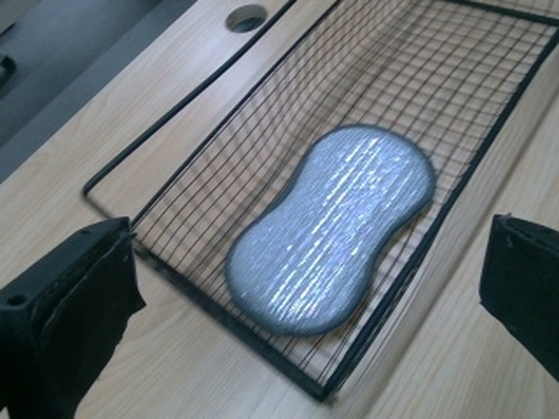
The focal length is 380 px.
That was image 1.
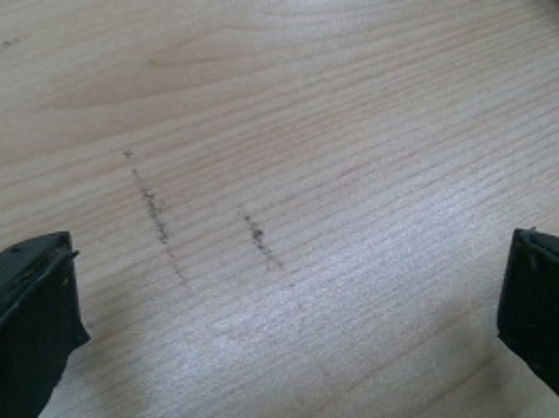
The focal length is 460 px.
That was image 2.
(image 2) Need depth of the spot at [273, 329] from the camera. About 106 millimetres
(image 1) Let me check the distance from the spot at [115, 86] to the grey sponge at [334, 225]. About 304 millimetres
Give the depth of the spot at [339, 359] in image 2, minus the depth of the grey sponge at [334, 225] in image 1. -156 millimetres
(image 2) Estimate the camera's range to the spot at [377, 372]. About 104 millimetres
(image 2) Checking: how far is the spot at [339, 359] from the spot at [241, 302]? About 26 millimetres
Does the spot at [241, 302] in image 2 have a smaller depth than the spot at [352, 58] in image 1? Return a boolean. True
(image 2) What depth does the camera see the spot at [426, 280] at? About 113 millimetres
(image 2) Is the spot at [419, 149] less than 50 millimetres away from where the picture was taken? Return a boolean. False
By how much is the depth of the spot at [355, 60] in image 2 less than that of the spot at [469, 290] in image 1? 103 millimetres
